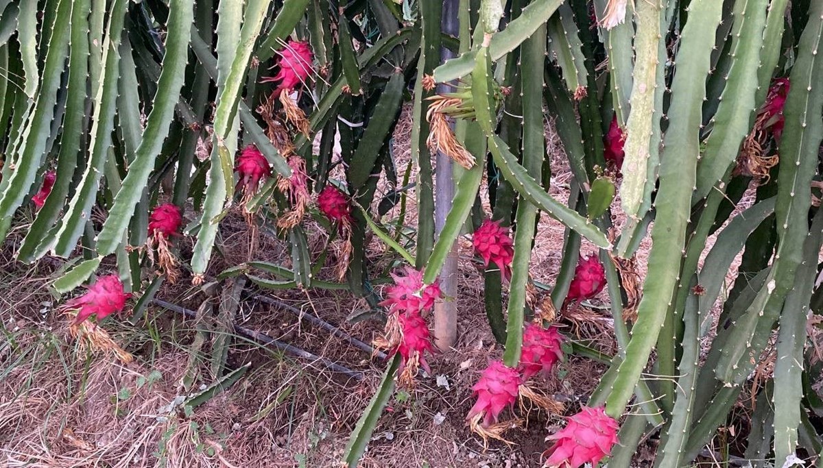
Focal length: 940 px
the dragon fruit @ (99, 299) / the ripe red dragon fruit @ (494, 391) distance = 73 centimetres.
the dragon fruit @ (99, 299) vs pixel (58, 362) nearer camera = The dragon fruit @ (99, 299).
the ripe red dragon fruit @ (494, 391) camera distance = 155 centimetres.
